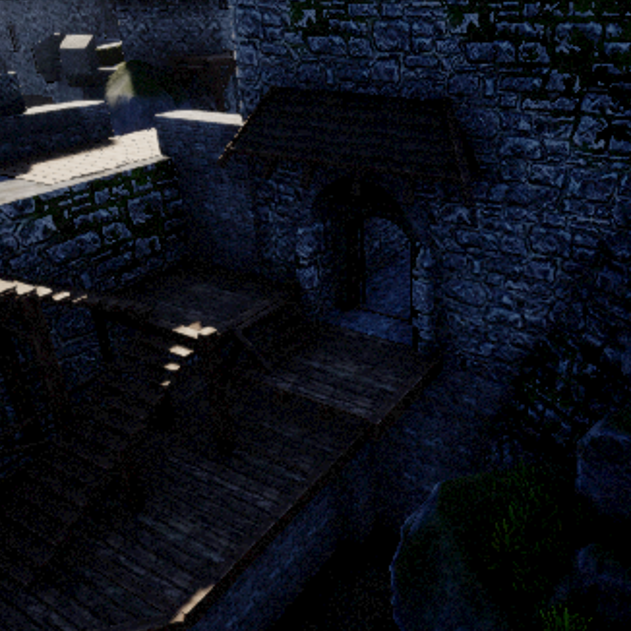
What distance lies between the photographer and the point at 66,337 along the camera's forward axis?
50.0 feet

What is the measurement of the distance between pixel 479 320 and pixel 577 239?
2.84 metres

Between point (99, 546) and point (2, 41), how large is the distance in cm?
4980

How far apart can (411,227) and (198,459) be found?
7.42 m

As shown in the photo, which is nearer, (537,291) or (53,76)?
(537,291)

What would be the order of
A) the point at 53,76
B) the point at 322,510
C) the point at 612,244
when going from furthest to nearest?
the point at 53,76
the point at 322,510
the point at 612,244

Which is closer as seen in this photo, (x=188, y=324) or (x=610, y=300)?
(x=610, y=300)

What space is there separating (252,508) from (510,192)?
842 cm

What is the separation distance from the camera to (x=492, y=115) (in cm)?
1126

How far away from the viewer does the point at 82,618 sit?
37.2ft

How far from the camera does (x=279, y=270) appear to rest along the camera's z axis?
16.2m

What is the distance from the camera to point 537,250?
11.8 metres

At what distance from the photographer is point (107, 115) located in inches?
742

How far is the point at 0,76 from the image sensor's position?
652 inches

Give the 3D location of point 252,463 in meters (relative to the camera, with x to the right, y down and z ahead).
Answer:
(-1.39, 3.50, 14.68)

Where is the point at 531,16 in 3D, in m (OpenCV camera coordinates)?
(3.67, -5.02, 10.21)

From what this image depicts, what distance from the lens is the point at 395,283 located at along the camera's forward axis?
17.7m

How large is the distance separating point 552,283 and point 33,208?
35.9ft

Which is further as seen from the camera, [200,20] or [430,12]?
[200,20]

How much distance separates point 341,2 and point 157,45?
22.6 metres

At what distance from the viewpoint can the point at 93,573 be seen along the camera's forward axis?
40.1 ft

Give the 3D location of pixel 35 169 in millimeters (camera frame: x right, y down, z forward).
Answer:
(-6676, -3521, 15903)

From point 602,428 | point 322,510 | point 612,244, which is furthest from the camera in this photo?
point 322,510
